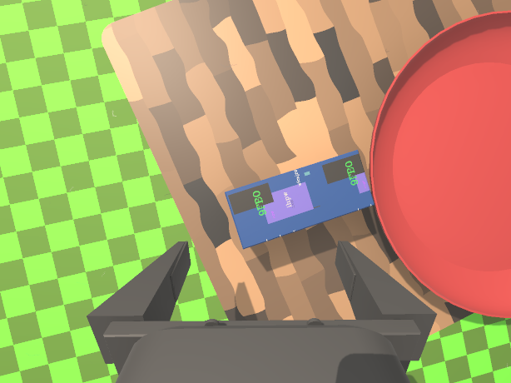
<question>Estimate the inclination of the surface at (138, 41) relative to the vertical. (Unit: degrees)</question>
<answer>~90 deg</answer>
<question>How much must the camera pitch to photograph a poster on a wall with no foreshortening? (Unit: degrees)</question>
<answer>~88 deg</answer>
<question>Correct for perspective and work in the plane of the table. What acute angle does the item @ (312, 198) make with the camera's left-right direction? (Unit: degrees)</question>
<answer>~18 deg</answer>
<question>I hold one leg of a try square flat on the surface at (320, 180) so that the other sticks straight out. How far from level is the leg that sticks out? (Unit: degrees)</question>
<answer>~90 deg</answer>
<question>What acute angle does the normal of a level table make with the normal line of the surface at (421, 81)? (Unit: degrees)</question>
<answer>~23 deg</answer>
